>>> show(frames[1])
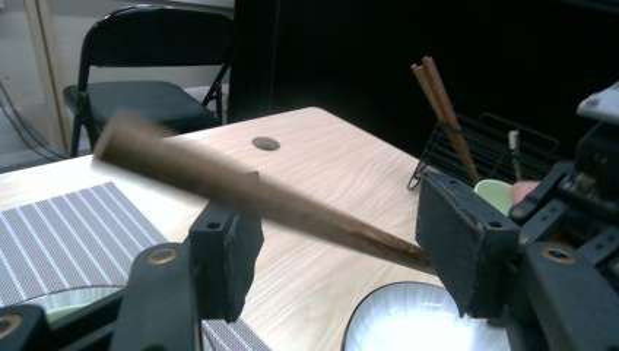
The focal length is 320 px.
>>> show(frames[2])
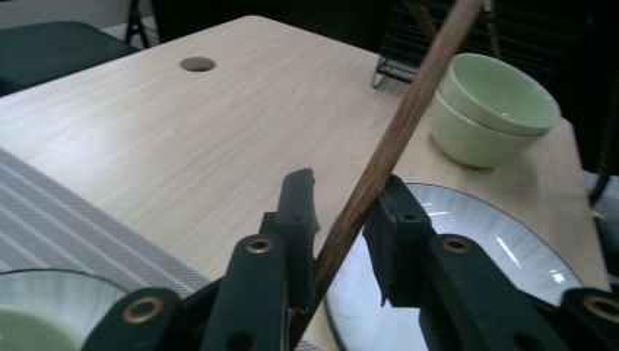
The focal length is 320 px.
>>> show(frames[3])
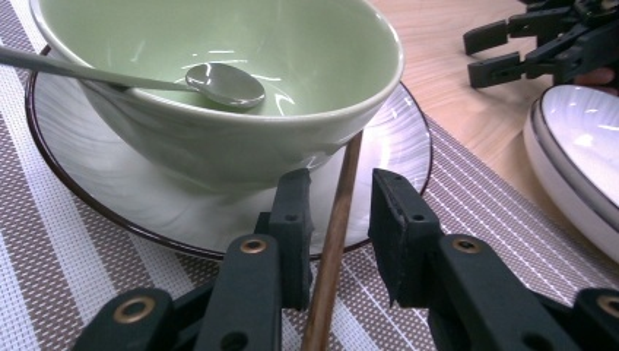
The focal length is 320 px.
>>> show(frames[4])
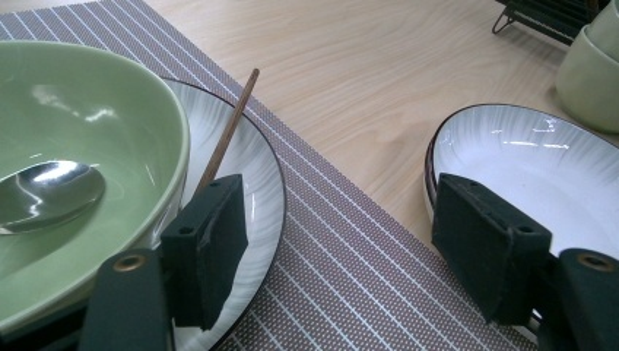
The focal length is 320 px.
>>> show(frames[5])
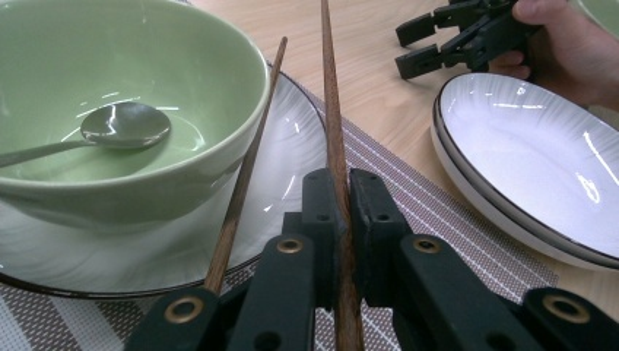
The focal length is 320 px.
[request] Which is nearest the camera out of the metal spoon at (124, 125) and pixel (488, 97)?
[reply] metal spoon at (124, 125)
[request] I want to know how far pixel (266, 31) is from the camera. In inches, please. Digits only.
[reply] 12.5
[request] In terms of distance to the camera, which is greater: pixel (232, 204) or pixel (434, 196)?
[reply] pixel (434, 196)
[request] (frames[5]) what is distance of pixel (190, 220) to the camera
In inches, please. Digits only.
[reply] 6.4
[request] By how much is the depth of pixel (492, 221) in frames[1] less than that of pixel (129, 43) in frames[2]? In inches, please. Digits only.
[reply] 37.1
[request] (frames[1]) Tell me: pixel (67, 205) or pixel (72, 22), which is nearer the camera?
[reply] pixel (67, 205)
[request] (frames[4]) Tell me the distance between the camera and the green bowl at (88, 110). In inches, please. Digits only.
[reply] 5.8
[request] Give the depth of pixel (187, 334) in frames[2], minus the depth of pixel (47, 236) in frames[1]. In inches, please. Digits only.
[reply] -9.4
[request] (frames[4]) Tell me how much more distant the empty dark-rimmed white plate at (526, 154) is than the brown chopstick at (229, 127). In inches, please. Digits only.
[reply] 2.6
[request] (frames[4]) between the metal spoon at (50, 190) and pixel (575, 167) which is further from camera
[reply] pixel (575, 167)
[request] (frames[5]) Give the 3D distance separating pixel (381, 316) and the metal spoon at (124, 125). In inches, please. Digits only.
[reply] 6.5
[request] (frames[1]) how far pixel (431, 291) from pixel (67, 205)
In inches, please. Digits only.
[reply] 15.2
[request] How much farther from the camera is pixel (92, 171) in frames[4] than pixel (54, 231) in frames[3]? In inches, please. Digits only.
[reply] 1.5
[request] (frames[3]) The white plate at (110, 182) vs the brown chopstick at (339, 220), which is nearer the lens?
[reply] brown chopstick
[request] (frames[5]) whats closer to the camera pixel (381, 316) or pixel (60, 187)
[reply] pixel (60, 187)
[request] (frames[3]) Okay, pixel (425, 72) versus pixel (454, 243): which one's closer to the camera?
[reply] pixel (454, 243)
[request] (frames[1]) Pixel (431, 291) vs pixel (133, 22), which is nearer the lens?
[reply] pixel (431, 291)
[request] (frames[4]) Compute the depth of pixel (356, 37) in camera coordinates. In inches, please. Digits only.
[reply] 13.7
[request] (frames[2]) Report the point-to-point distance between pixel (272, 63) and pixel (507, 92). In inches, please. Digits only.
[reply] 12.7
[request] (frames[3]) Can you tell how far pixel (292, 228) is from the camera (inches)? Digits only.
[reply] 2.7
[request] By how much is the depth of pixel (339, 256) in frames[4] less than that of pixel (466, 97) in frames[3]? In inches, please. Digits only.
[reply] 3.8
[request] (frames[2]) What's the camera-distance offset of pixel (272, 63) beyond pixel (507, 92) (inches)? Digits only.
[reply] 4.8
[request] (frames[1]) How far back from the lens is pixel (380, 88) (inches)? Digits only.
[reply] 47.6
